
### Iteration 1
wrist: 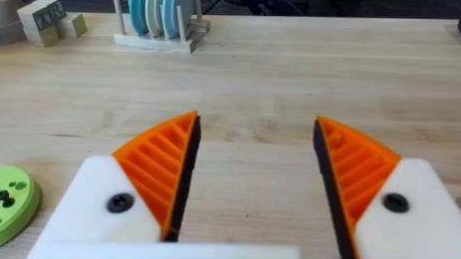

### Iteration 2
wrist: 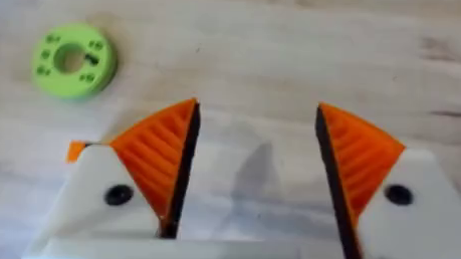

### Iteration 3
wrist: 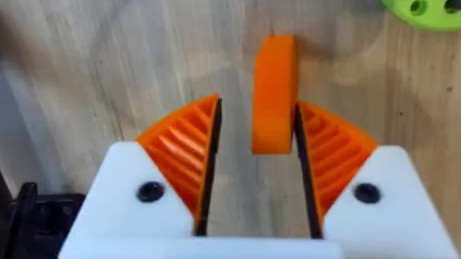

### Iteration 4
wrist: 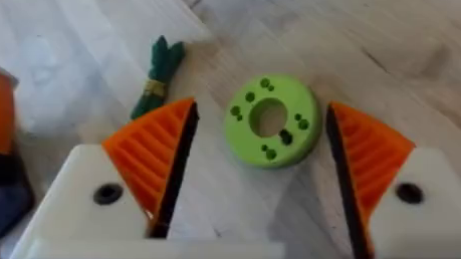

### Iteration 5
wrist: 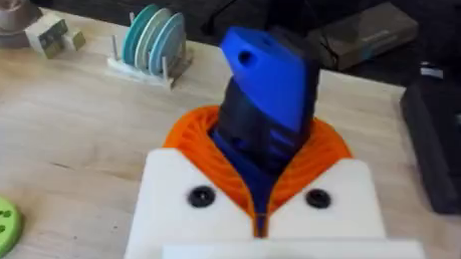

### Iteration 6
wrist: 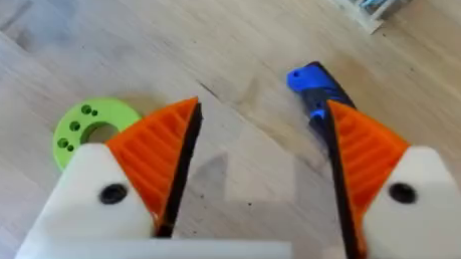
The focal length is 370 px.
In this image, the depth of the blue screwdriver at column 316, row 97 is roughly 15.0 inches.
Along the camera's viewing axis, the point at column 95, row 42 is 16.1 inches out.
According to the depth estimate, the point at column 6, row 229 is 14.4 inches from the camera.
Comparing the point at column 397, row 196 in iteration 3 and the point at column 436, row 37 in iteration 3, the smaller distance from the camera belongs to the point at column 397, row 196 in iteration 3.
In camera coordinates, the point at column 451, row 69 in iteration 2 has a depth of 14.9 inches.
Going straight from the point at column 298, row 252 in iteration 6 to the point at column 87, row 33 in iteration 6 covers 12.9 inches.
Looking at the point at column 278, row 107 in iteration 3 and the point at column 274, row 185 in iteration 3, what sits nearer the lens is the point at column 278, row 107 in iteration 3.
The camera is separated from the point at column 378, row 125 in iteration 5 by 25.6 inches.
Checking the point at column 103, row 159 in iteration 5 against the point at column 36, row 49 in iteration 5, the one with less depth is the point at column 103, row 159 in iteration 5.
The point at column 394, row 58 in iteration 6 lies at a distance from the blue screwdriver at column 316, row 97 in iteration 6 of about 5.3 inches.
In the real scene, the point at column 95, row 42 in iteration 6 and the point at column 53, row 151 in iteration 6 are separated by 5.0 inches, point to point.
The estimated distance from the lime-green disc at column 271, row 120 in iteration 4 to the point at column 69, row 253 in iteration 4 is 9.7 inches.
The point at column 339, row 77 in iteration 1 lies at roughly 18.3 inches from the camera.
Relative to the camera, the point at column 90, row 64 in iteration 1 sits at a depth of 19.9 inches.
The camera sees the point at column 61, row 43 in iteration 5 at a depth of 27.0 inches.
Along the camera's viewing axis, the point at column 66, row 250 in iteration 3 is 5.0 inches out.
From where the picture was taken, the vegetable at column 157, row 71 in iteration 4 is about 16.0 inches away.
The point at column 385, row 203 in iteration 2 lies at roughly 5.4 inches from the camera.
